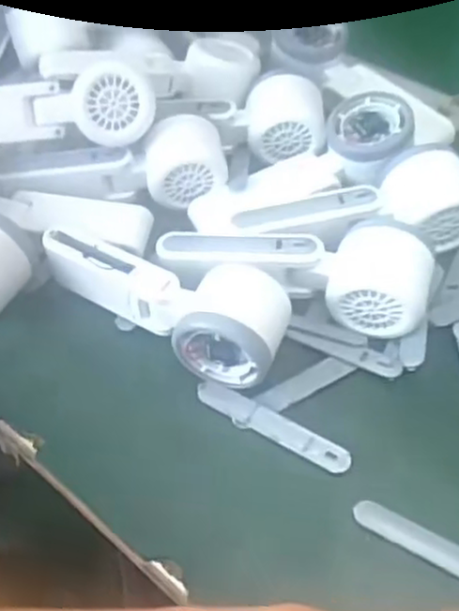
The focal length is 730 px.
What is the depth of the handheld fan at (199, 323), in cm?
44.9
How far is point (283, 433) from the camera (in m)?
0.416
